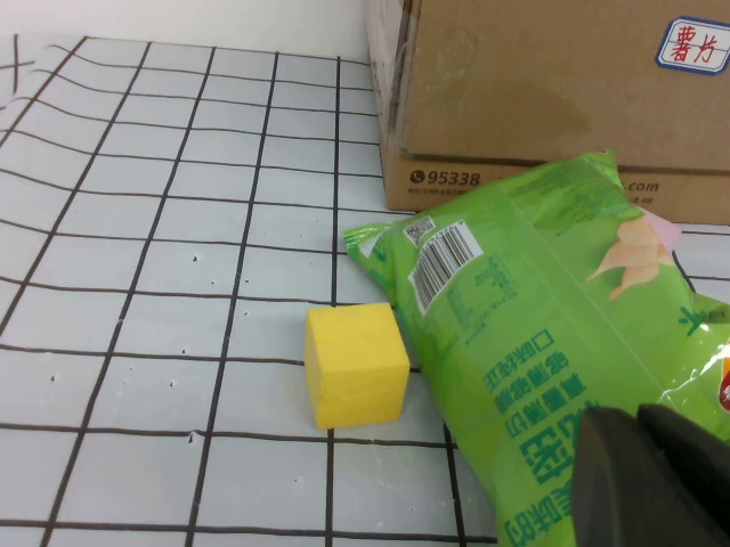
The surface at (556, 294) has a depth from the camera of 23.9 cm.
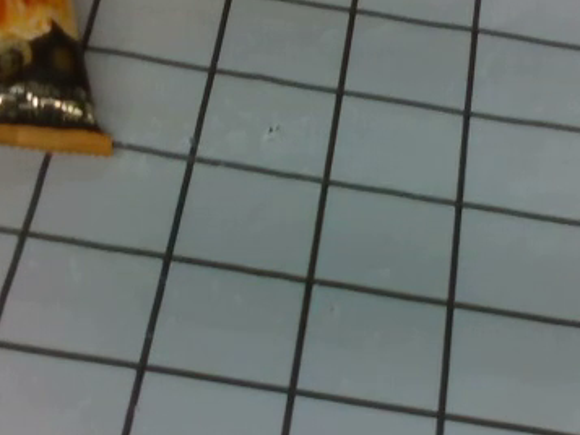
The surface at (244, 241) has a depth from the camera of 33.8 cm.
